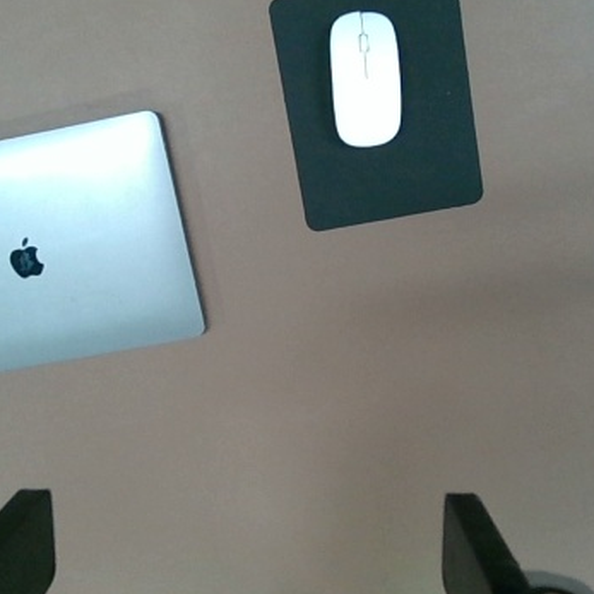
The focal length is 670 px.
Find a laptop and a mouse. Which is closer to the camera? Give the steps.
Laptop: pixel (31, 250), depth ~ 62.1 cm
Mouse: pixel (365, 79), depth ~ 56.1 cm
Comparison: 56.1 < 62.1
Closer to the camera: mouse
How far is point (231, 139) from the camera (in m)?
0.604
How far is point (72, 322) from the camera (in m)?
0.636
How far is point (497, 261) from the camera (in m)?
0.624
